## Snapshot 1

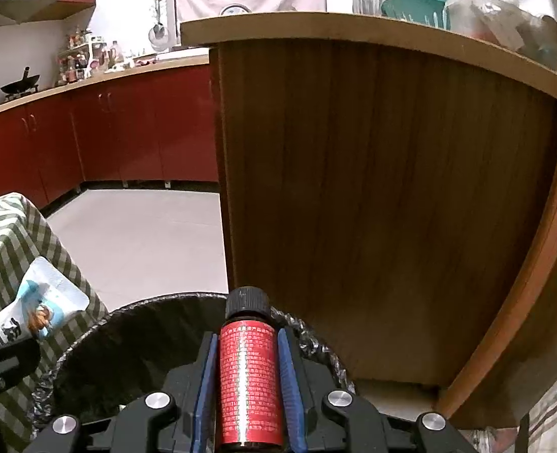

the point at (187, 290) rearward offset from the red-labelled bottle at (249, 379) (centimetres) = 97.4
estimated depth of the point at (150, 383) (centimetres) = 23.6
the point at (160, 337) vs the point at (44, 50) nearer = point at (160, 337)
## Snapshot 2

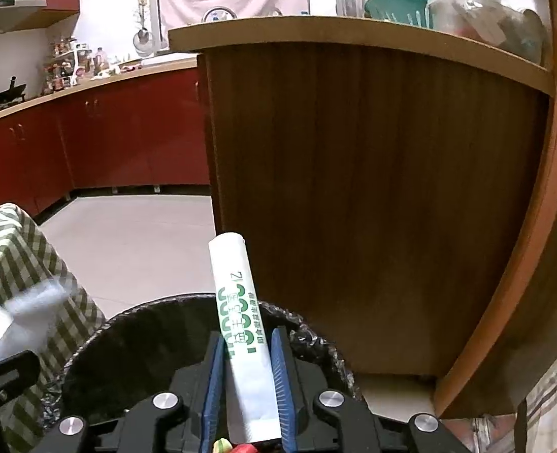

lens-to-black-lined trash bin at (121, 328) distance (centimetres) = 23.1
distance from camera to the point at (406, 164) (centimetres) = 43.6
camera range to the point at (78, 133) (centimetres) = 161.8
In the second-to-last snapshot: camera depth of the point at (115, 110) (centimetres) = 158.6
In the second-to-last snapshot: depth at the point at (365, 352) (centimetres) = 62.6
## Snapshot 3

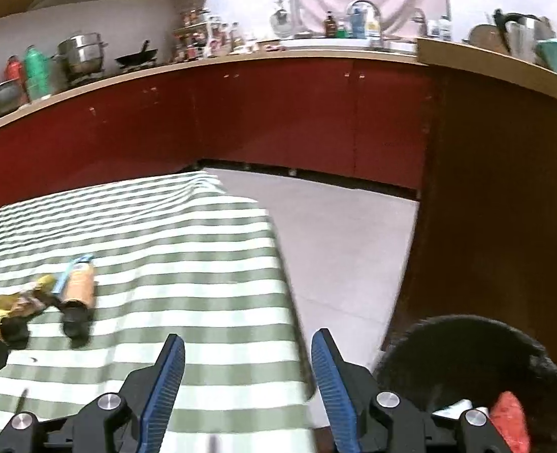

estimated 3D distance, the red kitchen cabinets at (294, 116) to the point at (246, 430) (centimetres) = 171.8
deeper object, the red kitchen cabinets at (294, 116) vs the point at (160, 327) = red kitchen cabinets at (294, 116)
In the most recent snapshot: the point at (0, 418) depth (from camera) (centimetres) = 11.4
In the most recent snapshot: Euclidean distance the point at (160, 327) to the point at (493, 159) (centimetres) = 49.8
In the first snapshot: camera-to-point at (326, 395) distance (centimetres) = 7.6
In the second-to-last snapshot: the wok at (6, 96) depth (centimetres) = 127.9
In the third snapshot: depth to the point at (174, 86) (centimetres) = 174.0
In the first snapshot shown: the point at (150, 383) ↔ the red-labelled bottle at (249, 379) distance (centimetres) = 19.8
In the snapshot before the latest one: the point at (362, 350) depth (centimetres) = 64.9
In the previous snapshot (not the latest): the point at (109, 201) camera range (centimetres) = 177.5
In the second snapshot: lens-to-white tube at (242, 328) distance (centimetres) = 11.8
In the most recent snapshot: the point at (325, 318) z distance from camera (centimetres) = 98.9
